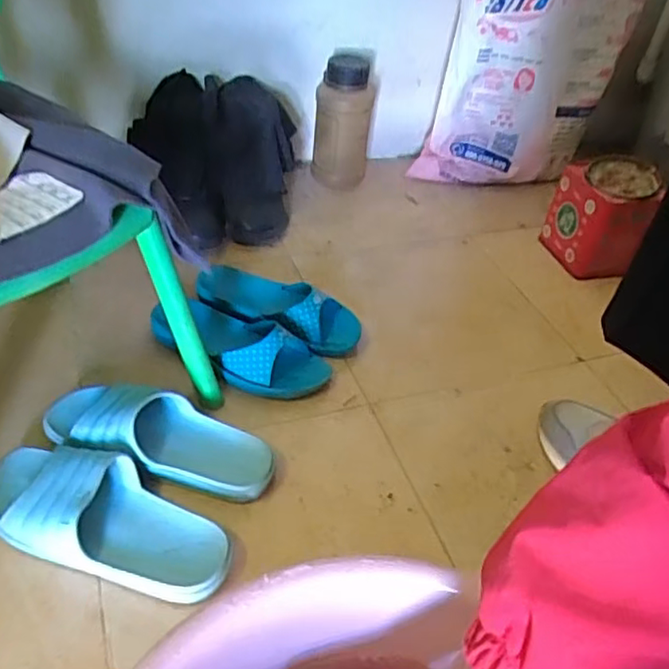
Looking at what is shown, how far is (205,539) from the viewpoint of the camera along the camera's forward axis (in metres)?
0.547

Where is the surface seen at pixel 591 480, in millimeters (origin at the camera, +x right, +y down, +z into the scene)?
(132, 75, 326)

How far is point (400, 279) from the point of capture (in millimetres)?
910

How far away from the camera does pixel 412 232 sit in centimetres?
99.4

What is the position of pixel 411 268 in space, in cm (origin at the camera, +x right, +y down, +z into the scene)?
(11.3, -9.6, 93.4)

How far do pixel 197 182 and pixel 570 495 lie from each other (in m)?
0.721

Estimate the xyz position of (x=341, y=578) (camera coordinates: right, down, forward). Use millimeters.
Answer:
(4, 157, 410)

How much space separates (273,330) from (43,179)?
0.298m

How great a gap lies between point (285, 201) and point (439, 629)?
69.6 cm

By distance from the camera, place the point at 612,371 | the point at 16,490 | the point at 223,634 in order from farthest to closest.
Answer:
the point at 612,371, the point at 16,490, the point at 223,634

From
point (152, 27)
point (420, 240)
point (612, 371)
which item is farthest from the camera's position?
point (152, 27)

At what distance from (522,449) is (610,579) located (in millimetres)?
397

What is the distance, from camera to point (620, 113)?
133.9 cm

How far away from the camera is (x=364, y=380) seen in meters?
0.742

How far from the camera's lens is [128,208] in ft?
1.617

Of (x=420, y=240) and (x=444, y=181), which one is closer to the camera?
(x=420, y=240)

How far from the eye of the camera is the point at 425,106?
114.5 cm

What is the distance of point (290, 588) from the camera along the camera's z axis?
0.403 metres

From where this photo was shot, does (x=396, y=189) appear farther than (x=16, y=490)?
Yes

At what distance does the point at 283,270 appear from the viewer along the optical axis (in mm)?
894

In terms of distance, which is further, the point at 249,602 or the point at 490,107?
the point at 490,107

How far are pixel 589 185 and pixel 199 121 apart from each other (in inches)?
23.65

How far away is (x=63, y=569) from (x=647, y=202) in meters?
0.853
